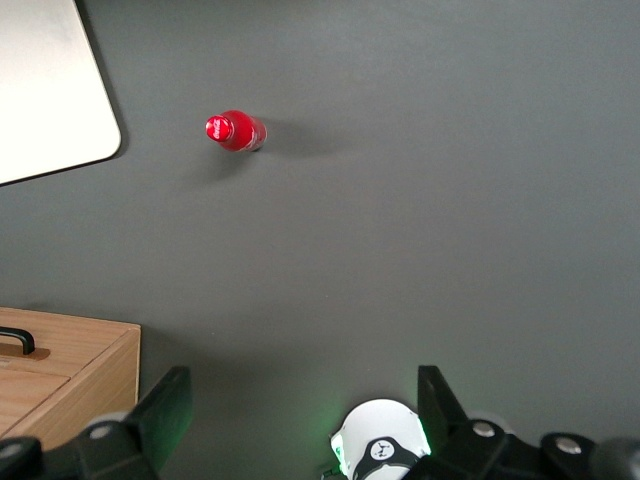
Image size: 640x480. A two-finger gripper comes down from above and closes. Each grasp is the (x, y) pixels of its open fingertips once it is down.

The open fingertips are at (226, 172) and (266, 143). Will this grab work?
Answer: No

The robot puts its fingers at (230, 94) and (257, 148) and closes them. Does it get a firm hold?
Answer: No

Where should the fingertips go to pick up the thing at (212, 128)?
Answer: [[207, 106], [248, 154]]

